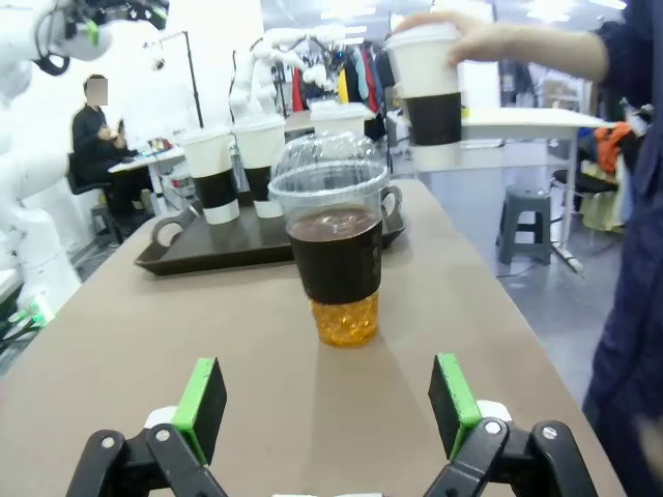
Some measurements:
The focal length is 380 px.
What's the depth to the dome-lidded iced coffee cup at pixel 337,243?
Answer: about 267mm
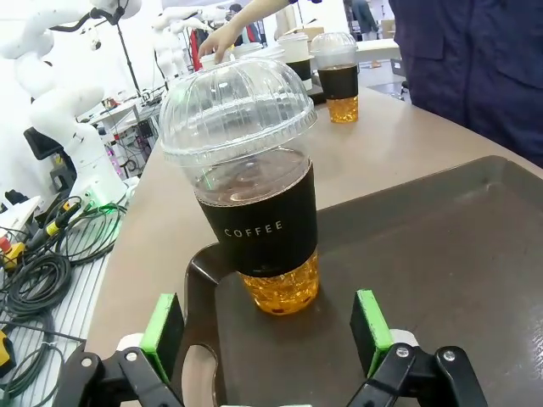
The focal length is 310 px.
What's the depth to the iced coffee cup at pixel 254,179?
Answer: about 153mm
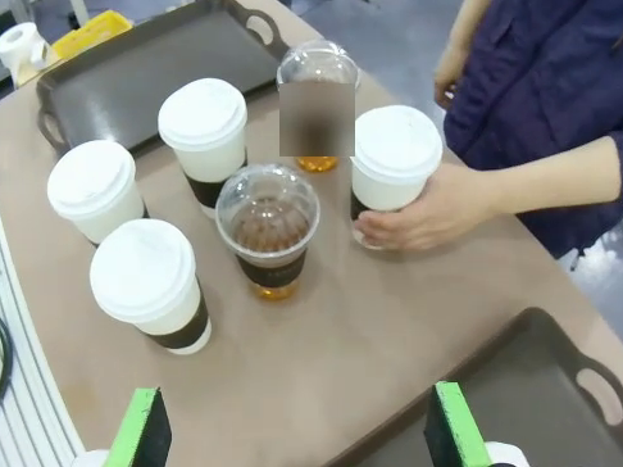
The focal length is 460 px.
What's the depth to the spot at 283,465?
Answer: about 426mm
